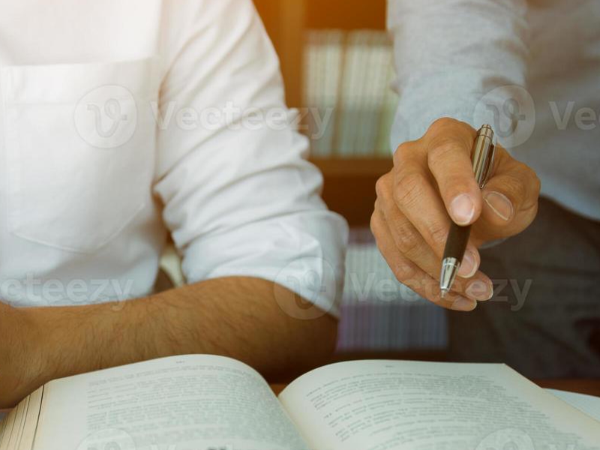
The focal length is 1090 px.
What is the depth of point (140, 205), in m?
1.040
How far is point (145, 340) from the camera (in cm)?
87.0
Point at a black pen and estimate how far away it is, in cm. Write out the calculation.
Pixel: (465, 231)
Opposite edges: (441, 297), (490, 127)
Apparent size = √((490 − 441)² + (297 − 127)²) = 177 px
True size ≈ 11.8 cm
Depth = focal length × true size / apparent size = 1090 × 11.8 / 177 = 72.7 cm
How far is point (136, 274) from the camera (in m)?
1.061
